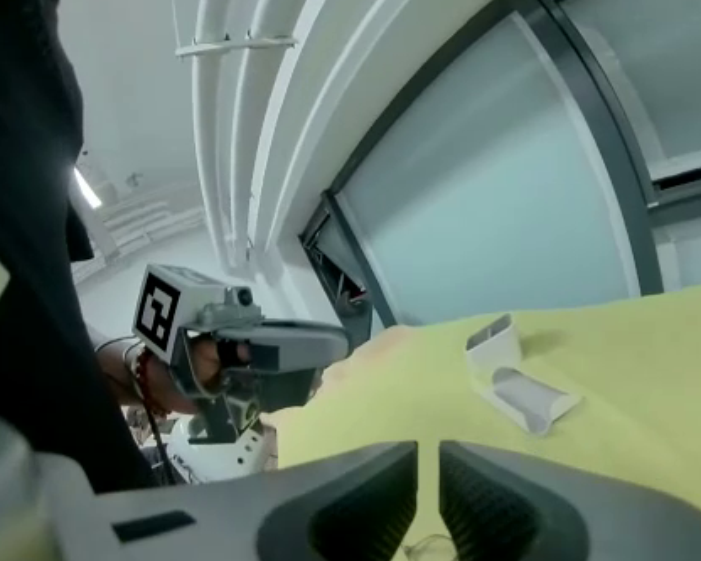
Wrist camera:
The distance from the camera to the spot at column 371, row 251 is 187.3cm.
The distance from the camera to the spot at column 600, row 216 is 59.2cm.
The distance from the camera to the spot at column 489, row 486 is 5.6cm.
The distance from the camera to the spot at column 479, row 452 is 7.4cm.
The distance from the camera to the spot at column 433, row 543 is 18.2cm.
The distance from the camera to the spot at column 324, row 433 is 56.7cm.
